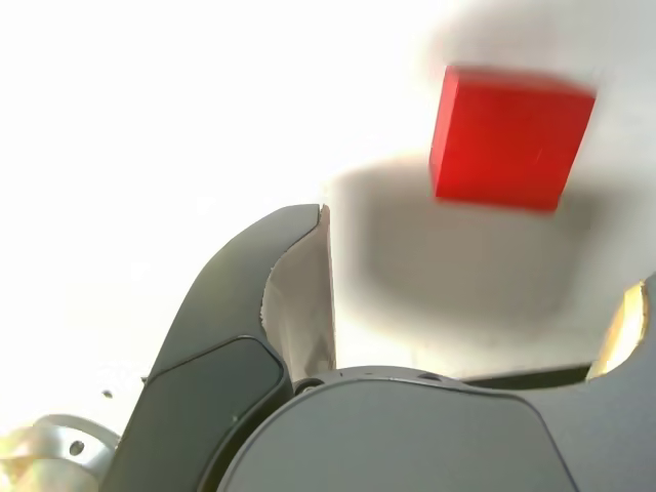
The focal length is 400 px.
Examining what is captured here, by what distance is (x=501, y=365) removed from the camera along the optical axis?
223 millimetres

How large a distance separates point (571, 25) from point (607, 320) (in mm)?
139

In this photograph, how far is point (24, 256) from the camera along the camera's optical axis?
24.6 centimetres

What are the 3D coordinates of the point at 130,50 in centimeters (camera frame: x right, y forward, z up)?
(-8.4, 17.0, 8.4)

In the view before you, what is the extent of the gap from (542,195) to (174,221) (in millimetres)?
172

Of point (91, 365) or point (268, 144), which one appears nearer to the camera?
point (268, 144)

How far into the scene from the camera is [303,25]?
15.3 cm

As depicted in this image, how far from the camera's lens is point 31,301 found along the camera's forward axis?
26.7 centimetres

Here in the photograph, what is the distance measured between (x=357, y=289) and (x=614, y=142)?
12.9 centimetres

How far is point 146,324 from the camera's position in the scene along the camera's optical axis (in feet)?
0.845

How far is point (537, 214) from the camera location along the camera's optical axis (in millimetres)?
176

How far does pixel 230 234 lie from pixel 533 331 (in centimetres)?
16.7

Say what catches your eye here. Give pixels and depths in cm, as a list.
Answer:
- red cube [509,136]: 12.9 cm

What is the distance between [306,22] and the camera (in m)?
0.153

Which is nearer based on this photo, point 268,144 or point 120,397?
point 268,144

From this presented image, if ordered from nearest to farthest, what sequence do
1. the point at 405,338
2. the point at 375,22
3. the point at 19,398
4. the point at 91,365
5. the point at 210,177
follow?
the point at 375,22, the point at 210,177, the point at 405,338, the point at 91,365, the point at 19,398

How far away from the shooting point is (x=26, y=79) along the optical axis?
185mm

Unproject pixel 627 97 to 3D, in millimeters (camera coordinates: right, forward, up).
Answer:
(112, 147, 55)
